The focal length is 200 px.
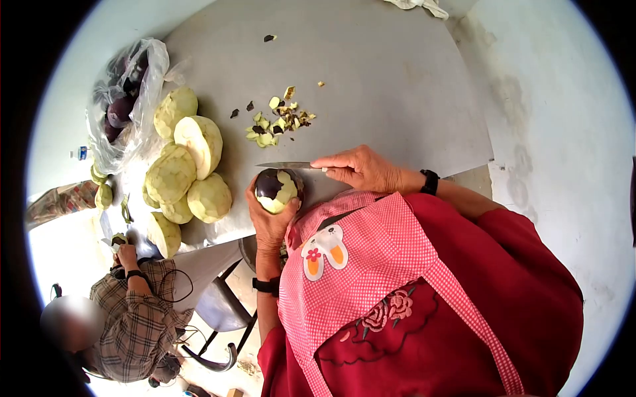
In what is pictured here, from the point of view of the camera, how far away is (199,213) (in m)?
0.382

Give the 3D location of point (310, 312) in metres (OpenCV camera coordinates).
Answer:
(-0.027, 0.115, 0.190)

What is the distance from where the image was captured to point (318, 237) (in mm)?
268

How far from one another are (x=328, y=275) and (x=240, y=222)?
329mm

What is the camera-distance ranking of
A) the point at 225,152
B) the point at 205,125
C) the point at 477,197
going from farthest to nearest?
the point at 225,152 → the point at 205,125 → the point at 477,197

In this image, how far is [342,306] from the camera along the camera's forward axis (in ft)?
0.620

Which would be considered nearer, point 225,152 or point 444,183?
point 444,183

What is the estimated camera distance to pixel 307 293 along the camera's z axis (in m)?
0.208

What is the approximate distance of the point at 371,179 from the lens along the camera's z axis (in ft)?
1.035

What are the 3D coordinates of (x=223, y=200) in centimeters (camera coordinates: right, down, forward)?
(-25.3, -0.4, 40.5)

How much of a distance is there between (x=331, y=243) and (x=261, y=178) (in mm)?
171

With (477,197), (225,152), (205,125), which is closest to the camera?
(477,197)

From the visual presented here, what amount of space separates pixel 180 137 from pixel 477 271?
0.564 meters

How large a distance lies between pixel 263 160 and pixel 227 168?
0.353 feet

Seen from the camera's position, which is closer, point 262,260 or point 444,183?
point 444,183

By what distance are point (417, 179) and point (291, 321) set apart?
27.9 cm

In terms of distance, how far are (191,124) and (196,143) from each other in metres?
0.043

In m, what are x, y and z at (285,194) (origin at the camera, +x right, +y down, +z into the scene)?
(-0.086, -0.013, 0.333)

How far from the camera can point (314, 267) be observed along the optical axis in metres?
0.233

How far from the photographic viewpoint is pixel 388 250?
214 millimetres

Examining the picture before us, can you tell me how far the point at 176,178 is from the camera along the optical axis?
323 millimetres

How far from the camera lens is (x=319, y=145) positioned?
0.423 metres
